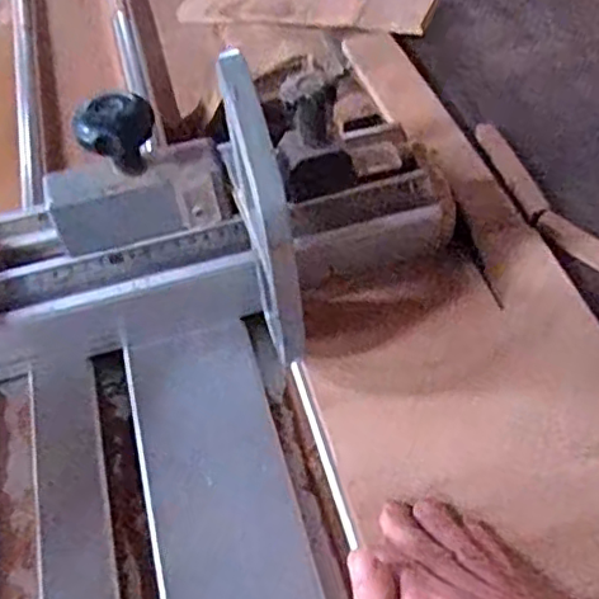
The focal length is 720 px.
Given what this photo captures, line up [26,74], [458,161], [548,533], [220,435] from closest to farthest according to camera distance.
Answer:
[548,533]
[220,435]
[458,161]
[26,74]

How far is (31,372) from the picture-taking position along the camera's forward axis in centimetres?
49.8

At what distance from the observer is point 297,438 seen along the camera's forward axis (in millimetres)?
465

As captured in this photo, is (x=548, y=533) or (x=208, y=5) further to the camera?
(x=208, y=5)

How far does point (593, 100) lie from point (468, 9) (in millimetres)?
182

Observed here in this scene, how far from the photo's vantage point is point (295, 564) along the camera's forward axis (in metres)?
0.41

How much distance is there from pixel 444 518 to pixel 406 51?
1.527ft

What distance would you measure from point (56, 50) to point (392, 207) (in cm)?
60.6

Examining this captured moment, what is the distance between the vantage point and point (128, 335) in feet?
1.67

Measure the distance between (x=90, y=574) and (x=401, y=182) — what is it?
1.035 feet

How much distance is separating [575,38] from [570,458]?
47.1 cm

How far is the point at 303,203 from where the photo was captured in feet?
1.57

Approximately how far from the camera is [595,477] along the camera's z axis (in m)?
0.40

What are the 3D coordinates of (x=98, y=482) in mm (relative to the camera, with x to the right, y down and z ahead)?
(-124, 114, 448)

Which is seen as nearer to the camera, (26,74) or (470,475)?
(470,475)

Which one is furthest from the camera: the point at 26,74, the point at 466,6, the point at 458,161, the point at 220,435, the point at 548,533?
the point at 26,74

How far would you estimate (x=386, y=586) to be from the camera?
325mm

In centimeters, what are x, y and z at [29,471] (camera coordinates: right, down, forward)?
(-16.8, 10.7, 45.2)

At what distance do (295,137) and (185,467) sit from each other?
0.23 meters

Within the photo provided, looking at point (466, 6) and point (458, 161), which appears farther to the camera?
point (466, 6)

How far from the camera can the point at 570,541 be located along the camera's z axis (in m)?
0.39

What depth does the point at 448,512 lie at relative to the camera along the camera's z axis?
39.5 cm

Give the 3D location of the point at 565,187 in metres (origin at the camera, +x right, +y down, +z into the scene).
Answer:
(0.212, -0.089, 0.568)
